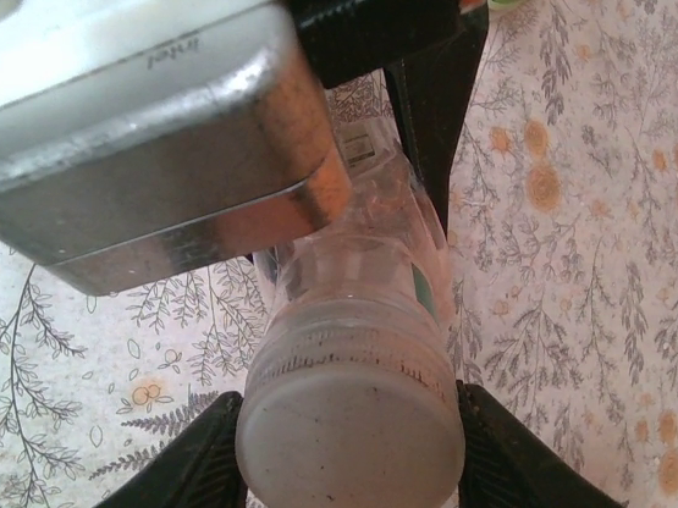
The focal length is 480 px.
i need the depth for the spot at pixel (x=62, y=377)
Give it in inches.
9.0 inches
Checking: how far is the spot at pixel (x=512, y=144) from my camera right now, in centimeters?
36.8 centimeters
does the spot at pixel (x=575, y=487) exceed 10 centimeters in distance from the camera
no
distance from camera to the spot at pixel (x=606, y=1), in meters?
0.431 meters
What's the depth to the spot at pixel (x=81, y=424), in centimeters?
23.1 centimeters
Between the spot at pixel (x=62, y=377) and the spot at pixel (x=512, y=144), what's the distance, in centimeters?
33.6 centimeters
